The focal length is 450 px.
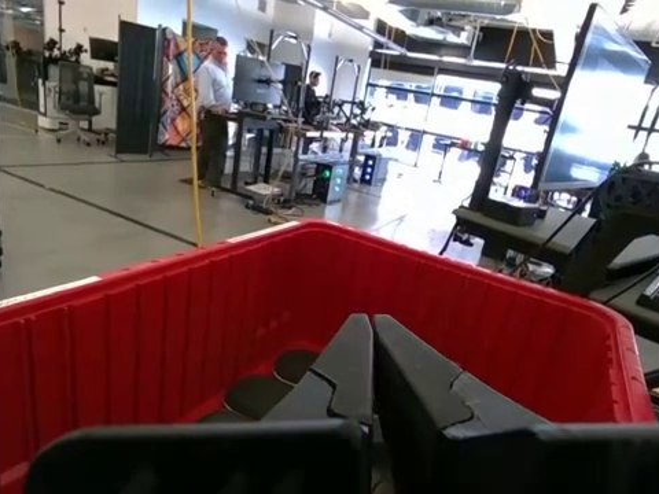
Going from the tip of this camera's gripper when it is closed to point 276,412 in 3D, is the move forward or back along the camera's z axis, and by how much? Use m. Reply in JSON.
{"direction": "back", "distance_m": 0.050}

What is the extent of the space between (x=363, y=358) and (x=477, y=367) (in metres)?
0.554

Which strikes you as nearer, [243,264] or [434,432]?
[434,432]

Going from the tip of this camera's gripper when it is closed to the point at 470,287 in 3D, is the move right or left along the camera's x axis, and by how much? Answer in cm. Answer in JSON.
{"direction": "right", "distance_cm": 17.0}

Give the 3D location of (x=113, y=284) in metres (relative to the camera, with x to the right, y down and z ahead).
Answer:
(-0.184, 0.032, 0.377)

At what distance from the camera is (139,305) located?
404 millimetres

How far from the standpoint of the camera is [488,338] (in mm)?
569

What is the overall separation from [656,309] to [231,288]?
872 mm

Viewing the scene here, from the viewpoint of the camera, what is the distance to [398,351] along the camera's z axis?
0.082 meters

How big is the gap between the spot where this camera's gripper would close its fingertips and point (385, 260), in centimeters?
51.0

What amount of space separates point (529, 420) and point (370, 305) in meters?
0.584

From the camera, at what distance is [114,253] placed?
9.456ft

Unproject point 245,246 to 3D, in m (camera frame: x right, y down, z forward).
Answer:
(-0.099, -0.001, 0.525)

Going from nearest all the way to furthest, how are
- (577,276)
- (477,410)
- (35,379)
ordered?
(477,410) → (35,379) → (577,276)

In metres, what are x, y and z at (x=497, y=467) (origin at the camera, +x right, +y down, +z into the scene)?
(0.017, 0.022, 0.044)

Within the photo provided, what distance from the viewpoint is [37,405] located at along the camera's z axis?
347mm

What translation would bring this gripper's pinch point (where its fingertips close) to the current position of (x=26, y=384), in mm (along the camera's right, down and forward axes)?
(-240, 85, 225)

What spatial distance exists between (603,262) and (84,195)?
4.155 metres

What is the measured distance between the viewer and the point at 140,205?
12.759ft

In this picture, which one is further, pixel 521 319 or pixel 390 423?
pixel 521 319

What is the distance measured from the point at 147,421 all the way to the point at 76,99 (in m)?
6.323

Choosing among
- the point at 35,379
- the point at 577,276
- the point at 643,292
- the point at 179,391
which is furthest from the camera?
the point at 643,292

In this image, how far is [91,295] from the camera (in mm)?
363

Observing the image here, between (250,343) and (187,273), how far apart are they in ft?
0.559

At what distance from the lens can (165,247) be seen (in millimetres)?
3108

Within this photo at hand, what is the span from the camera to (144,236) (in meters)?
3.237

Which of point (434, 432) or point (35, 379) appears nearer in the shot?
point (434, 432)
